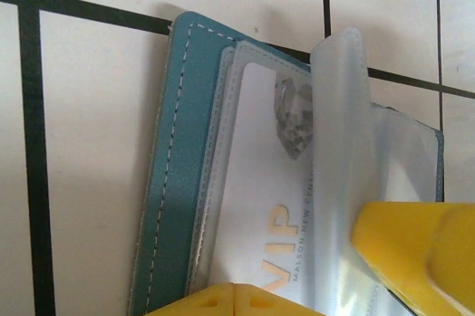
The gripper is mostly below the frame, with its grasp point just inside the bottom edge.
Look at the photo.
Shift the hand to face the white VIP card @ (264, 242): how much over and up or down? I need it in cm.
Just 1 cm to the right and 1 cm up.
